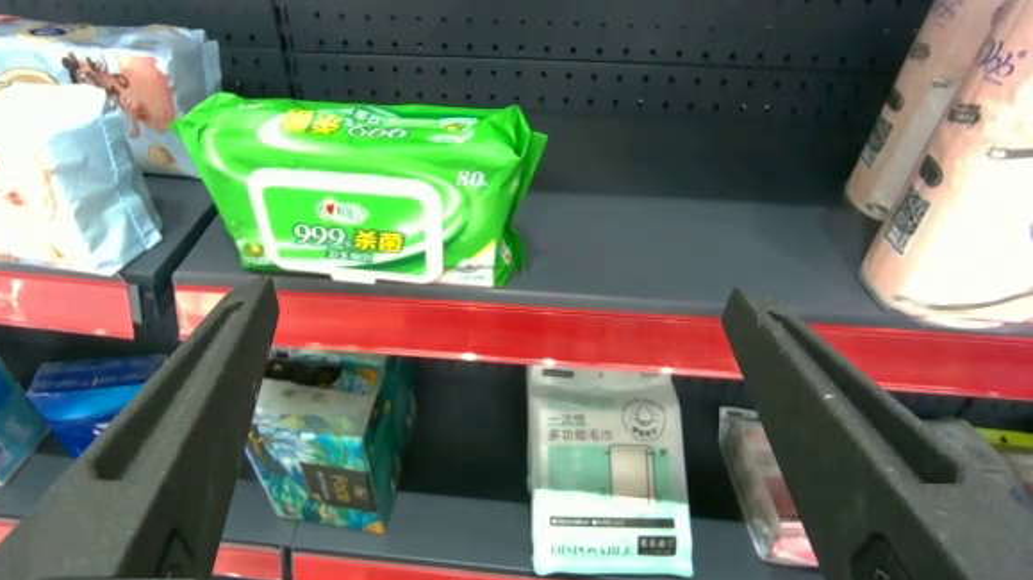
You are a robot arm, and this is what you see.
Quick question, how long is the green wipes pack seen at (366, 188) (mm)?
Answer: 186
Check whether the width of the green wipes pack seen at (366, 188) is under 50 mm. Reply YES or NO.
Answer: NO.
Range to the toilet roll pack seen at (944, 161) (mm)?
Answer: 332
